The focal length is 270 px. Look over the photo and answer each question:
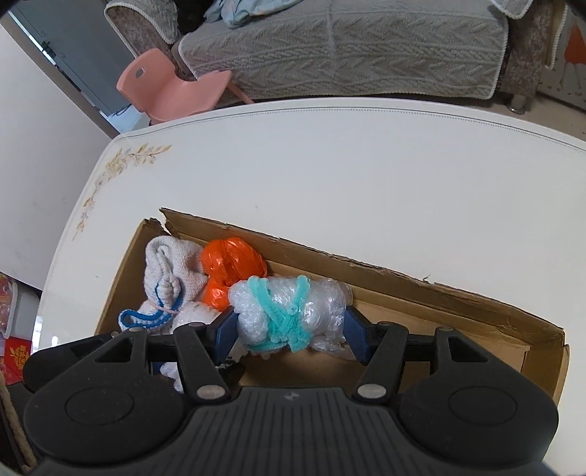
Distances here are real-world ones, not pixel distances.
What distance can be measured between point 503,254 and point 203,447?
21.5 cm

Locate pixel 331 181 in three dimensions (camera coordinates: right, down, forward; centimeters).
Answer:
(3.3, -6.2, 21.7)

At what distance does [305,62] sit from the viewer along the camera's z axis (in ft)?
2.02

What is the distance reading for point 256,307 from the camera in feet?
0.40

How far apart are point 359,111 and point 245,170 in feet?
0.41

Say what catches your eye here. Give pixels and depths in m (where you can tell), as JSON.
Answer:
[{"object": "table", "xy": [330, 165], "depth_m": 0.222}, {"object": "teal tie", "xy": [289, 308]}]

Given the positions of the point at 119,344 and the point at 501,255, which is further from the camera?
the point at 501,255

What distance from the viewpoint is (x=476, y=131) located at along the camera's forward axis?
0.18 metres

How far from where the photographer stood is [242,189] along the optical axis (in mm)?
241

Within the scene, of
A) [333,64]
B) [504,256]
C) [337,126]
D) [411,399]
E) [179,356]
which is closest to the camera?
[411,399]

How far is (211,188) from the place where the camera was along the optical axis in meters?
0.26

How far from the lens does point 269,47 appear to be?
591 mm

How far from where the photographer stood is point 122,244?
0.28 metres

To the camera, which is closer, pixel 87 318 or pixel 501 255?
pixel 501 255

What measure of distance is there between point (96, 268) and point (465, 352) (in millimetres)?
383

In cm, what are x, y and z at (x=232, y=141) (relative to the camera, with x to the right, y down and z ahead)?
(-6.6, -12.6, 27.2)

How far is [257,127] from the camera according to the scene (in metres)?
0.27

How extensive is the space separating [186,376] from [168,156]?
320mm
